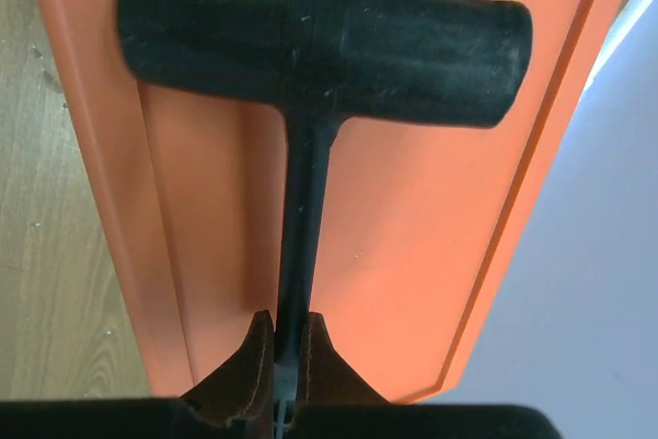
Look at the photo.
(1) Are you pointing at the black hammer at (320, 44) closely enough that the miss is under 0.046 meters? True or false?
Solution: false
